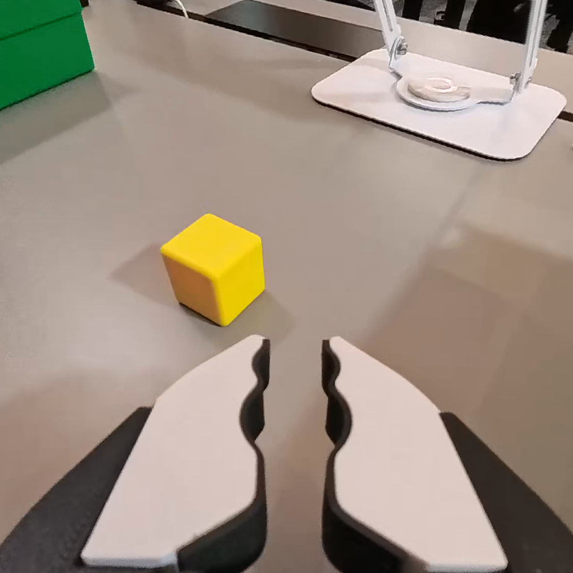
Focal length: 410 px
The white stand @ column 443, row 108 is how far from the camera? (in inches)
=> Roughly 17.1 in
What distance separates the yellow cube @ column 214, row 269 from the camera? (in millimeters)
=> Roughly 220 mm
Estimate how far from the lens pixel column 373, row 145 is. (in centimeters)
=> Roughly 40.0 cm
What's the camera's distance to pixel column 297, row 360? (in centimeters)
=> Roughly 22.7 cm
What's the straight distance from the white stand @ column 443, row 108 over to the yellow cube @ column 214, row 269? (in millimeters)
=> Roughly 327 mm
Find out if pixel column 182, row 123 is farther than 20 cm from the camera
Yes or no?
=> Yes
